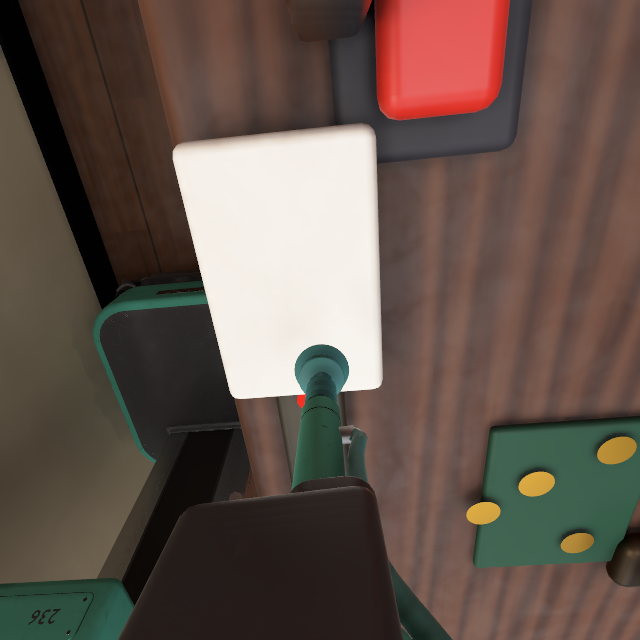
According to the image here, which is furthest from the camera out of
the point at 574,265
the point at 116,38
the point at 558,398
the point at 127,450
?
the point at 127,450

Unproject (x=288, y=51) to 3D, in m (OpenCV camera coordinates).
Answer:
(-0.020, -0.172, 0.244)

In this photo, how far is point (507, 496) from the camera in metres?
0.41

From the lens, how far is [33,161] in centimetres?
86.9

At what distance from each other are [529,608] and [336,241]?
1.921 feet

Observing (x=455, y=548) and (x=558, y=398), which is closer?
(x=558, y=398)

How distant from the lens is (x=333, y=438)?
142 millimetres

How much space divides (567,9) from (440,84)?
0.360ft

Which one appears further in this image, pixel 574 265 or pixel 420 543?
pixel 420 543

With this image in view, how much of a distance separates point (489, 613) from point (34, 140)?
1260 millimetres

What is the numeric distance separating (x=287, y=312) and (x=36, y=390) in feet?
2.67

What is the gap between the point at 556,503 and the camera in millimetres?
410

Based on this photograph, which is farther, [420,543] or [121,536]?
[121,536]

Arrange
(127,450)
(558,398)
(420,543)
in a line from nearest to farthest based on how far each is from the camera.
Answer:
1. (558,398)
2. (420,543)
3. (127,450)

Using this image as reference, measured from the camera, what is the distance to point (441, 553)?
0.47 meters

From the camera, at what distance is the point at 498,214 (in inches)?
11.33

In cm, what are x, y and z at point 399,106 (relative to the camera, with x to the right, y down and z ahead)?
(4.4, -11.9, 21.3)

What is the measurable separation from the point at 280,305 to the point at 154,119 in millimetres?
917

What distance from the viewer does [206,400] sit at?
1.01 meters

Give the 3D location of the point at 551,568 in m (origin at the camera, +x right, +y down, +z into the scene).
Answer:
(0.292, 0.313, 0.480)

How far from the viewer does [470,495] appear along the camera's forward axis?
0.42 meters

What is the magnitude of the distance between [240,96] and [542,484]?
445 mm

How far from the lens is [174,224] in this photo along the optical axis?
3.506ft
